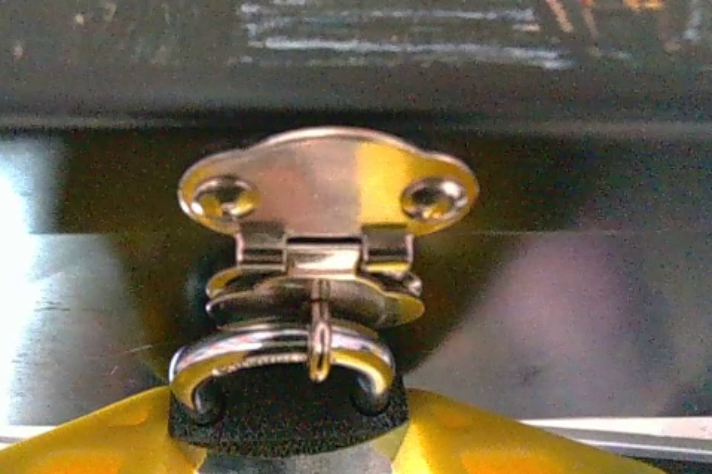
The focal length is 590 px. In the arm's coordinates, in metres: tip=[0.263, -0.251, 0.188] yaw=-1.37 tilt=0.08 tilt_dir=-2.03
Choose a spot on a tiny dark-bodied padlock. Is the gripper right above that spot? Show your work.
Tiny dark-bodied padlock: at (284, 410)
Where the gripper would land: (292, 418)
Error right in the image ~ -0.001 m
Error up in the image ~ 0.019 m
Image right, in the arm's axes = (cos(yaw), sin(yaw)) = (cos(-1.37), sin(-1.37)) = (0.199, -0.980)
Image up, in the arm's axes = (-sin(yaw), cos(yaw)) = (0.980, 0.199)
Move = error right * image right + error up * image up = -0.001 * (0.199, -0.980) + 0.019 * (0.980, 0.199) = (0.018, 0.005) m
Target = tip + move = (0.263, -0.251) + (0.018, 0.005) = (0.281, -0.246) m
Distance to move = sqrt(0.018**2 + 0.005**2) = 0.019 m
Lined up (within 0.02 m)? 0.019 < 0.02, so yes
